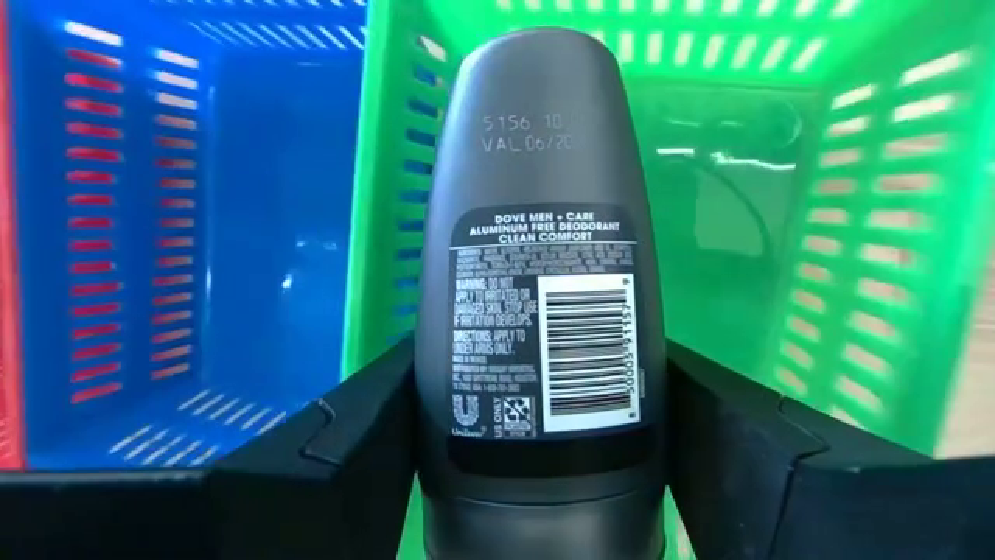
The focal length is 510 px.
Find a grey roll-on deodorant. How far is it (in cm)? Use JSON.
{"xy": [540, 332], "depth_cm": 7.4}
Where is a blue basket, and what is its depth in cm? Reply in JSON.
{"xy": [184, 106], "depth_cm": 17.9}
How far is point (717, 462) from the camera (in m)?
0.076
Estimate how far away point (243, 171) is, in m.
0.185
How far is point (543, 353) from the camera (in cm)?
7.3
